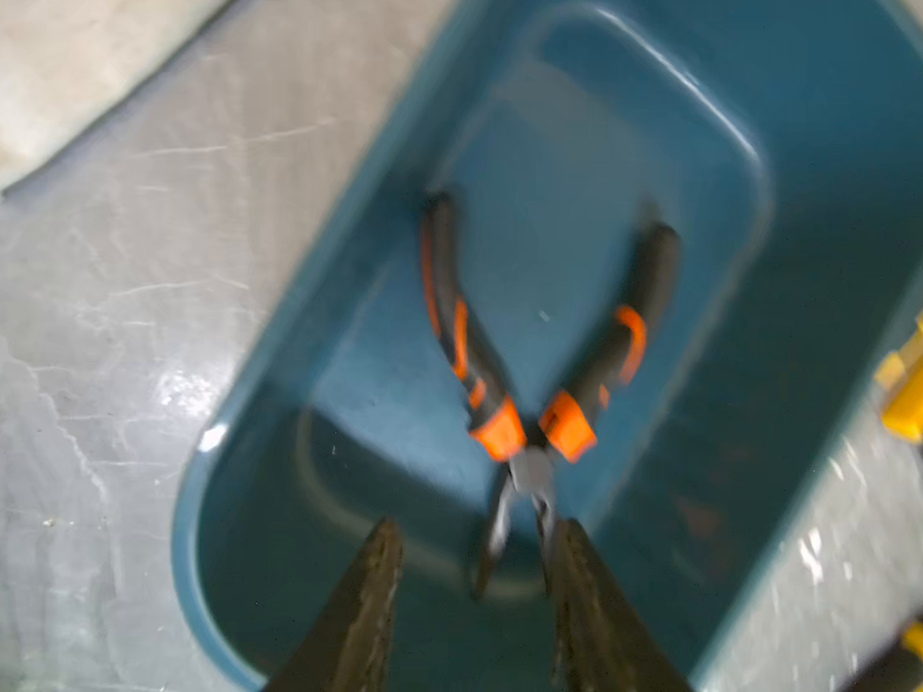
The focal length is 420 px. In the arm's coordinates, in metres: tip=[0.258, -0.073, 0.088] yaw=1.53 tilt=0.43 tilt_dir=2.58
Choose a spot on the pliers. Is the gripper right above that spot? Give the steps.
Pliers: at (520, 445)
Where the gripper would land: (429, 417)
Error right in the picture ≈ 0.035 m
Error up in the picture ≈ -0.010 m
Picture right, in the arm's axes = (cos(yaw), sin(yaw)) = (cos(1.53), sin(1.53)) = (0.041, 0.999)
Picture up, in the arm's axes = (-sin(yaw), cos(yaw)) = (-0.999, 0.041)
Move = error right × picture right + error up × picture up = 0.035 × (0.041, 0.999) + (-0.010) × (-0.999, 0.041) = (0.011, 0.035) m
Goal = tip + move = (0.258, -0.073) + (0.011, 0.035) = (0.269, -0.038) m
Distance to move = √(0.011² + 0.035²) = 0.037 m
Lined up (within 0.02 m)? 0.037 ≥ 0.02, so no
